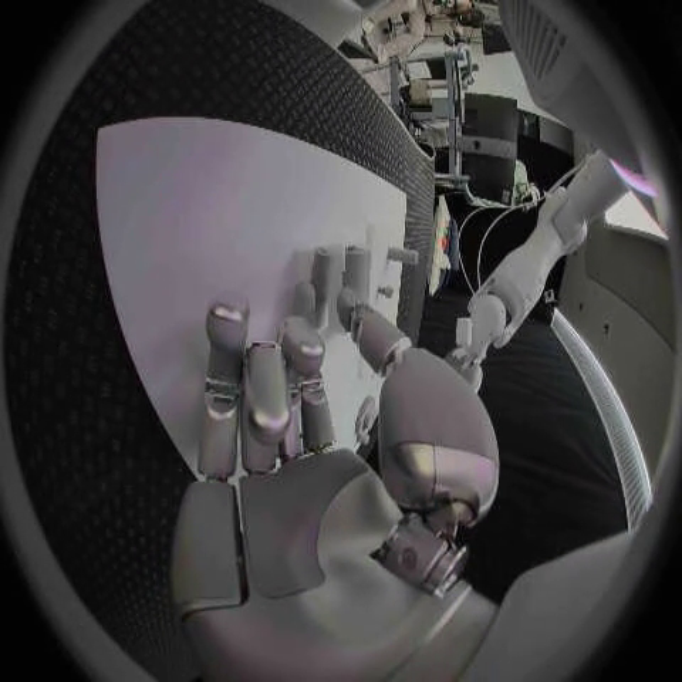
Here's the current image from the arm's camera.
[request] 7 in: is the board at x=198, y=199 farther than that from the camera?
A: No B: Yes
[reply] A
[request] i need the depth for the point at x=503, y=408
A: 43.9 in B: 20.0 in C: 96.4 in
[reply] A
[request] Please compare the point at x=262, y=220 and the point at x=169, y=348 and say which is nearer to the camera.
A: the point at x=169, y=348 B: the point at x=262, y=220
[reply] A
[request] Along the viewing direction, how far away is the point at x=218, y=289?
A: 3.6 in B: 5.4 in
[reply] A
